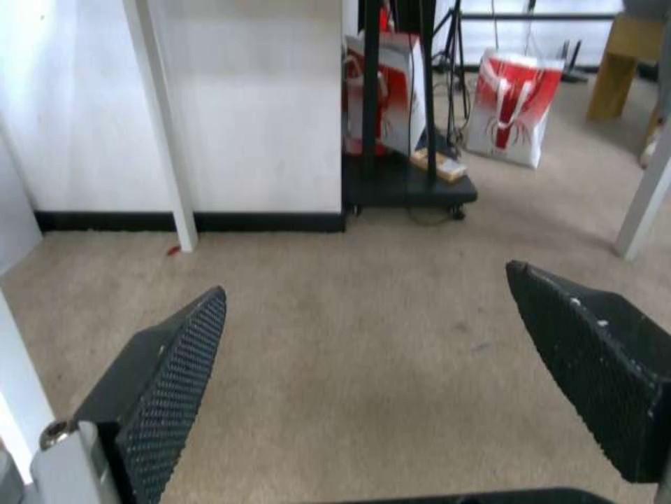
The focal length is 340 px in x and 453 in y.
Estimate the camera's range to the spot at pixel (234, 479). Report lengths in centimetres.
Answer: 50.7 cm
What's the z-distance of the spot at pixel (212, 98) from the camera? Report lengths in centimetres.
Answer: 84.4 cm
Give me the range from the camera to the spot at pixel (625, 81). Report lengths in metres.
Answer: 1.834 m
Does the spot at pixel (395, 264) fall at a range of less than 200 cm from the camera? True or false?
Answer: true
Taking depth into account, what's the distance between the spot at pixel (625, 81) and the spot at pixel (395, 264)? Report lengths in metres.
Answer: 1.842 m
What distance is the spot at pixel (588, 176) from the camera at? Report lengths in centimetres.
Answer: 133.2 cm
